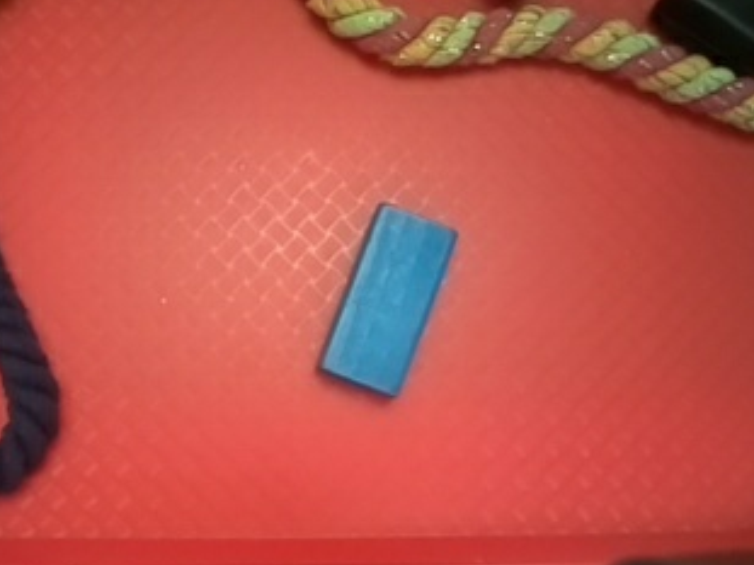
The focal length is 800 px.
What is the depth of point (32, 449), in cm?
26.5
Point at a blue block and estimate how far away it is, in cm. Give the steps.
Pixel: (398, 275)
Edges: (357, 384), (420, 219)
Apparent size = sqrt((420 - 357)^2 + (384 - 219)^2) = 177 px
Physical size: about 6.0 cm
Depth = focal length * physical size / apparent size = 800 * 6.0 / 177 = 27.1 cm
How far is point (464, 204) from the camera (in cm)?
28.5
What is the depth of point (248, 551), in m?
0.27
